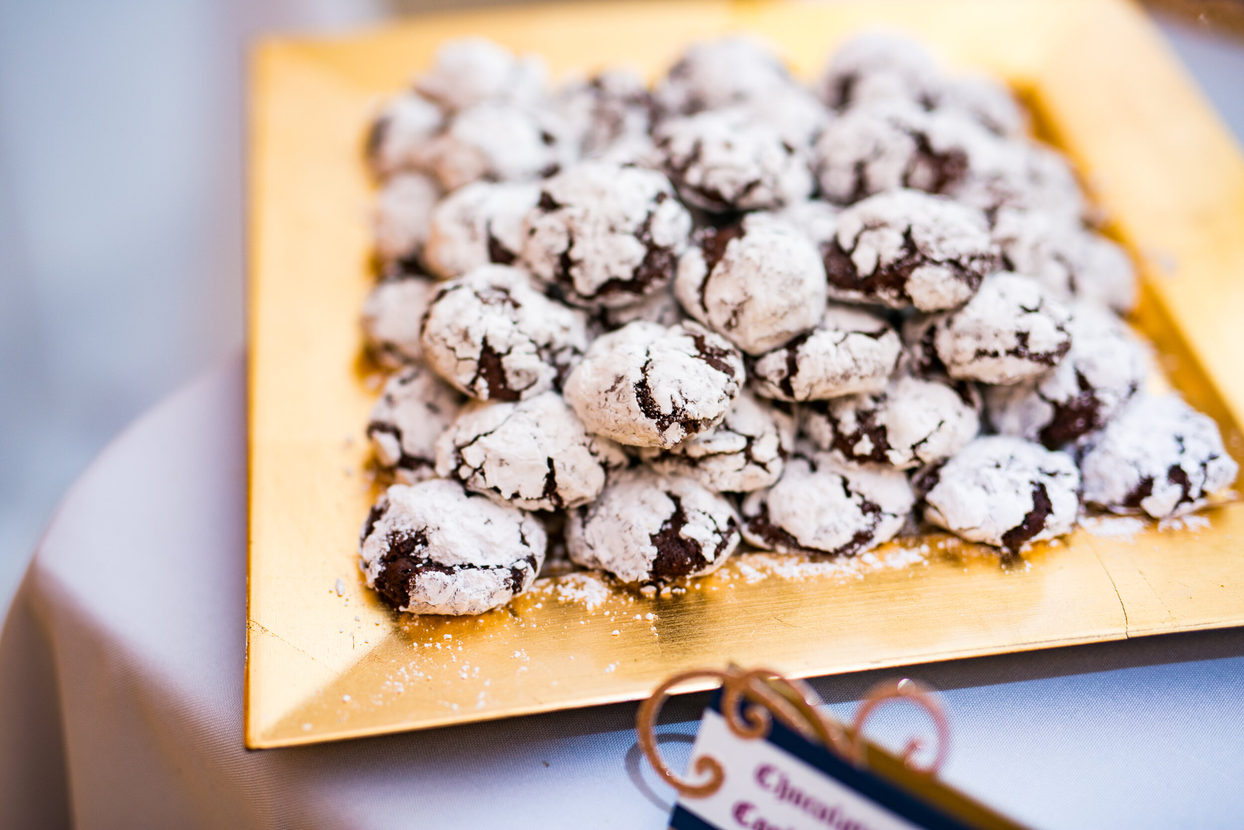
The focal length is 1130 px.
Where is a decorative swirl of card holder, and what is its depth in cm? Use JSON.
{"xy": [792, 713], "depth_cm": 22.2}
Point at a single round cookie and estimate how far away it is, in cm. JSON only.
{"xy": [526, 454], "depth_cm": 28.9}
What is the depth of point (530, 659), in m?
0.271
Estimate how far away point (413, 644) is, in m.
0.275
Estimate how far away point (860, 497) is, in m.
0.299
